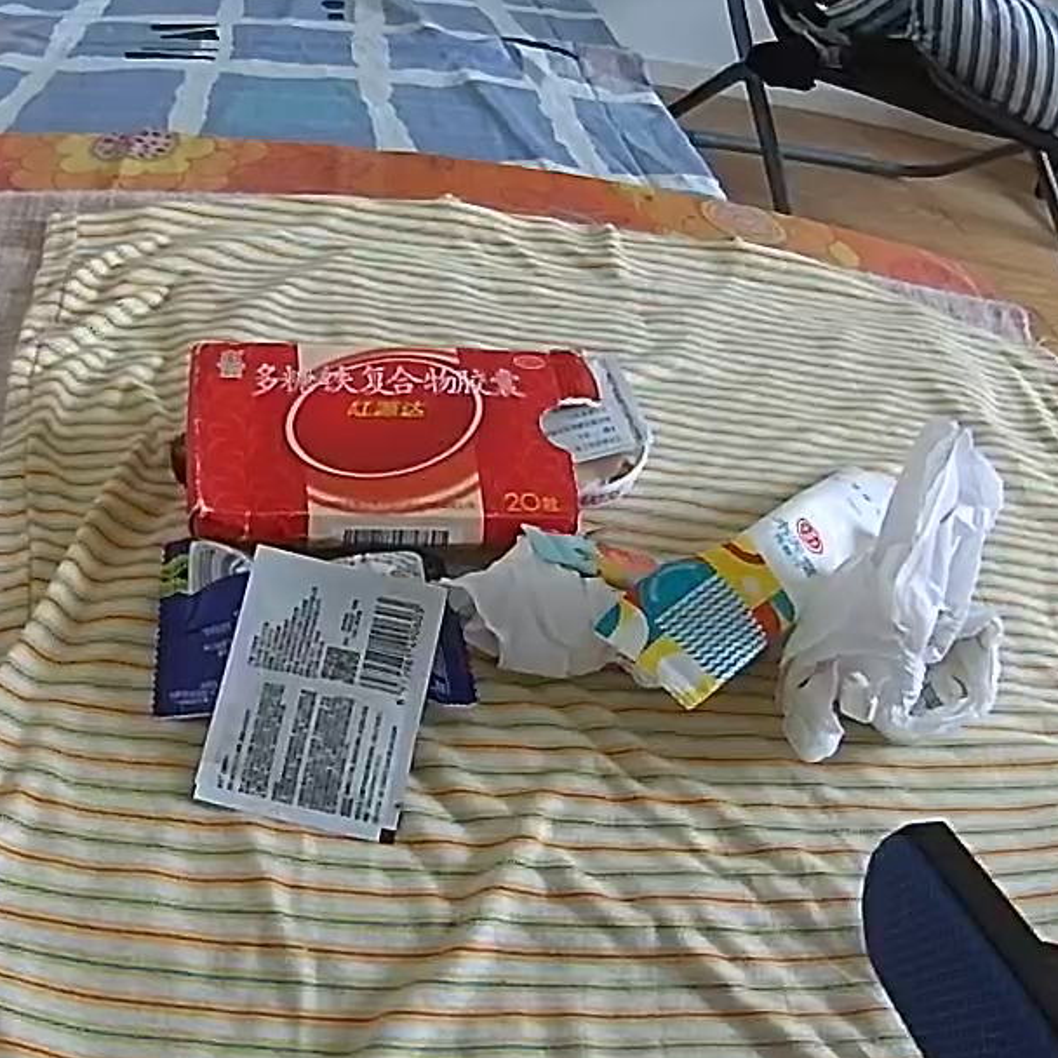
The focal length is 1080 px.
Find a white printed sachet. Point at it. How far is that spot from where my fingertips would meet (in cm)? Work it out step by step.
Where the fingertips would meet: at (414, 801), depth ≈ 13.1 cm
White printed sachet: at (326, 698), depth ≈ 30.6 cm
Forward = object depth - fingertip depth = 30.6 - 13.1 = 17.5 cm
Right of the fingertips ≈ -2.6 cm
Down from the fingertips ≈ 1.6 cm
Distance = √(forward² + right² + down²) = √(17.5² + (-2.6)² + 1.6²) = 17.8 cm
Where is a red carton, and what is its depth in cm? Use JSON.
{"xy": [387, 460], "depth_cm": 36.7}
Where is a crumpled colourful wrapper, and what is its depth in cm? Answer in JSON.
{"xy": [691, 608], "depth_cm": 32.0}
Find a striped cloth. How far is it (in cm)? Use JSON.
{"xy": [587, 921], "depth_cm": 27.8}
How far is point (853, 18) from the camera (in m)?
1.063
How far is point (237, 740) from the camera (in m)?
0.300
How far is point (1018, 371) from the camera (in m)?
0.567
